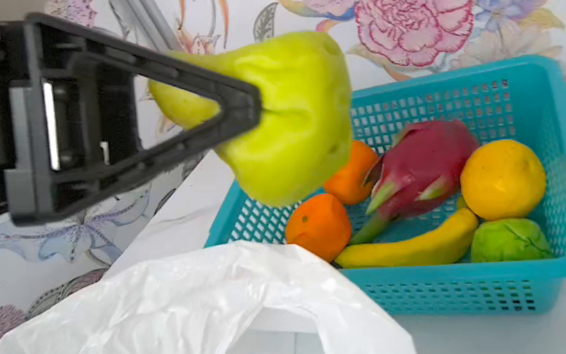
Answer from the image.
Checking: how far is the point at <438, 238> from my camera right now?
around 450 mm
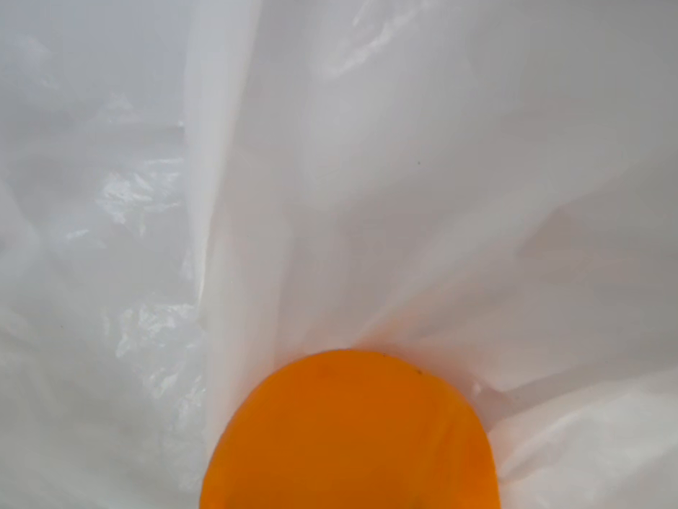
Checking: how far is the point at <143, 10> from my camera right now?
around 144 mm
